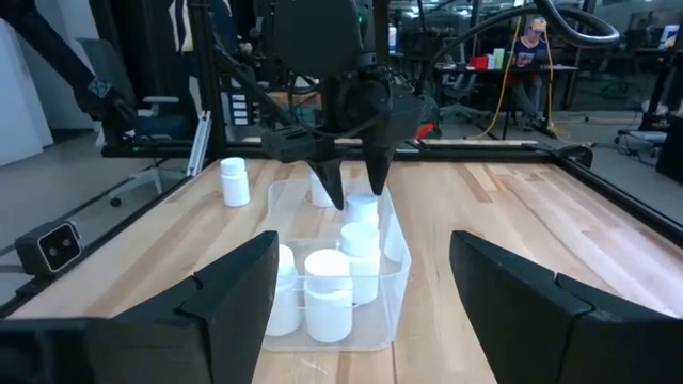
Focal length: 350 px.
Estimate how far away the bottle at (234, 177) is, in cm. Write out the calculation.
True size ≈ 7.6 cm
Edges: (232, 157), (237, 206)
Apparent size = √((237 - 232)² + (206 - 157)²) = 49 px
Distance from the camera = focal length × true size / apparent size = 350 × 7.6 / 49 = 54.3 cm
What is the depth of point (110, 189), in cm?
243.6
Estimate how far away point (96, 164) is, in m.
3.02
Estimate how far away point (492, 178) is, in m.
0.64
